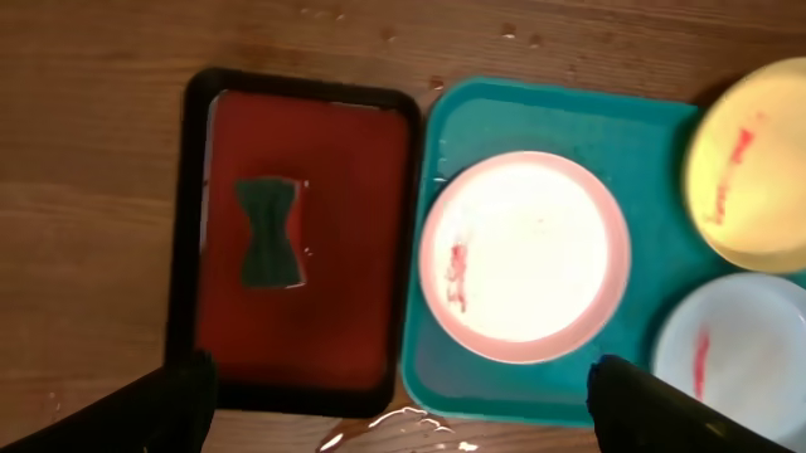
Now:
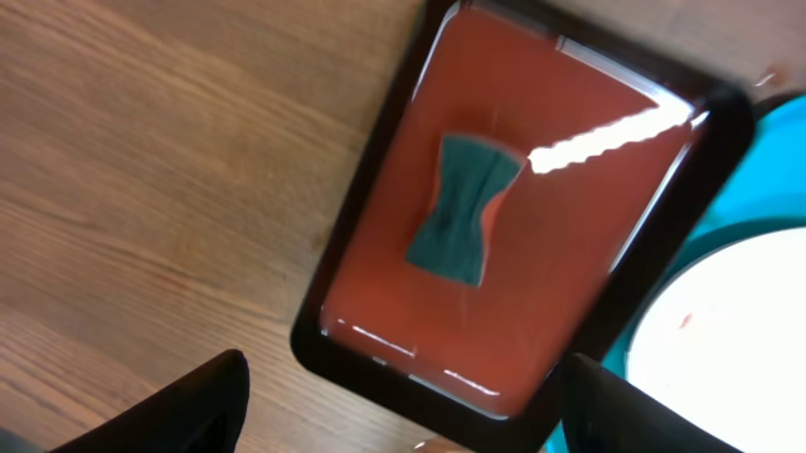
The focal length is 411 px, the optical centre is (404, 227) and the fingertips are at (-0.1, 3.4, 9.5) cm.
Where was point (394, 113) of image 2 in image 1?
[196, 180]
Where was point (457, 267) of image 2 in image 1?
[279, 276]
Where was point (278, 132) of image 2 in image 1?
[115, 225]
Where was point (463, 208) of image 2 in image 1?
[264, 230]
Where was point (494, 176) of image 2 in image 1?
[280, 201]
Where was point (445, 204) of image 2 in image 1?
[254, 232]
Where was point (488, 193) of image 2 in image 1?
[280, 213]
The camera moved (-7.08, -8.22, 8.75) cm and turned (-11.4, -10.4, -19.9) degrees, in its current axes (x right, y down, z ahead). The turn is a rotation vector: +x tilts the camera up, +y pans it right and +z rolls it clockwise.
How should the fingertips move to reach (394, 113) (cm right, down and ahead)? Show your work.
In image 1: (196, 180)
Lens distortion: small
With the camera's turn undone = (196, 180) rotated by (11.4, 10.4, 19.9) degrees = (314, 46)
Shift in x = 314 − 394 = -80 px
Pixels from centre = 314 − 404 = -90 px
Depth = (focal length × move right − pixels from centre × move ahead) ÷ shift = (411 × (-7.08) − (-90) × 8.75) ÷ (-80) = (-2909.88 − (-787.5)) ÷ (-80) = -2122.38 ÷ (-80) = 26.5 cm
Right of the camera = (x − centre x) × depth ÷ focal length = (394 − 404) × 26.5 ÷ 411 = -0.6 cm
Down from the camera = (y − centre y) × depth ÷ focal length = (113 − 227) × 26.5 ÷ 411 = -7.4 cm
From the fingertips = (right, down, depth) − fingertips = (-0.6, -7.4, 26.5) − (-0.1, 3.4, 9.5) = (-0.5, -10.8, 17.0) cm
Is that point where the fingertips would close? no
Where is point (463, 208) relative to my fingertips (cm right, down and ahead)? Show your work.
In image 1: (264, 230)
Lens distortion: small
With the camera's turn undone = (264, 230) rotated by (11.4, 10.4, 19.9) degrees = (360, 115)
Shift in x = 360 − 463 = -103 px
Pixels from centre = 360 − 404 = -44 px
Depth = (focal length × move right − pixels from centre × move ahead) ÷ shift = (411 × (-7.08) − (-44) × 8.75) ÷ (-103) = (-2909.88 − (-385)) ÷ (-103) = -2524.88 ÷ (-103) = 24.5 cm
Right of the camera = (x − centre x) × depth ÷ focal length = (463 − 404) × 24.5 ÷ 411 = 3.5 cm
Down from the camera = (y − centre y) × depth ÷ focal length = (208 − 227) × 24.5 ÷ 411 = -1.1 cm
From the fingertips = (right, down, depth) − fingertips = (3.5, -1.1, 24.5) − (-0.1, 3.4, 9.5) = (3.6, -4.5, 15.0) cm
Is that point where the fingertips would close? no
